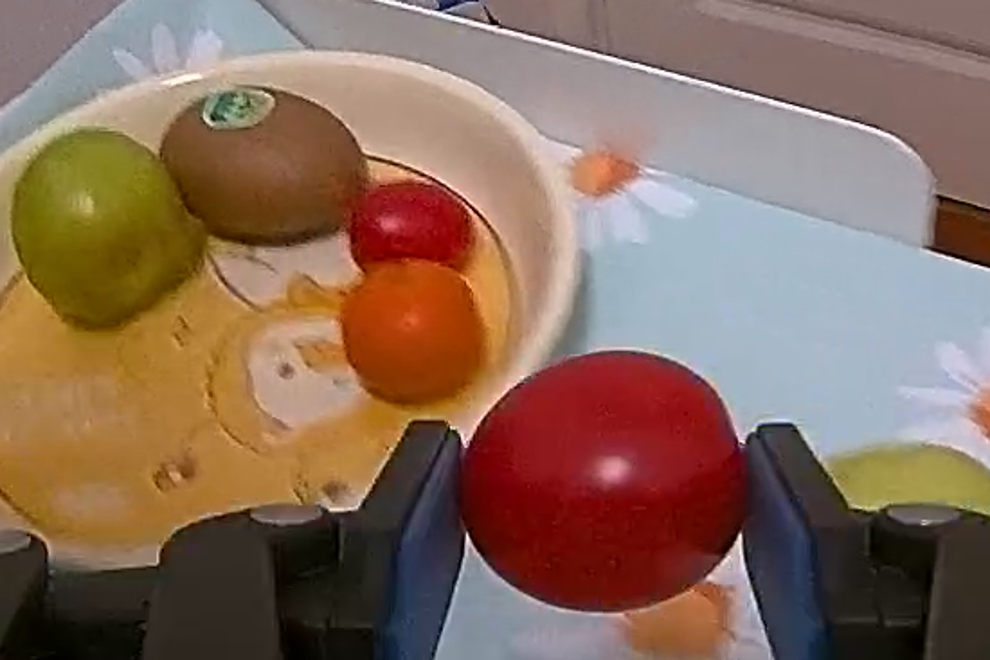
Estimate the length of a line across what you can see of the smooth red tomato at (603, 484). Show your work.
Actual size ≈ 2.7 cm
Opposite edges: (603, 353), (603, 614)
Size in the image = 614 - 353 = 261 px
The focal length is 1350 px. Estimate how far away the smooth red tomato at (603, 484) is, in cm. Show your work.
Distance = focal length × actual size / size in the image = 1350 × 2.7 / 261 = 14.0 cm
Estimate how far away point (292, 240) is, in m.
0.400
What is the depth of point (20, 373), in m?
0.361
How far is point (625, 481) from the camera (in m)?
0.128
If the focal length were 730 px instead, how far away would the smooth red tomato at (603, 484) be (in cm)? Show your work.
Distance = focal length × actual size / size in the image = 730 × 2.7 / 261 = 7.6 cm
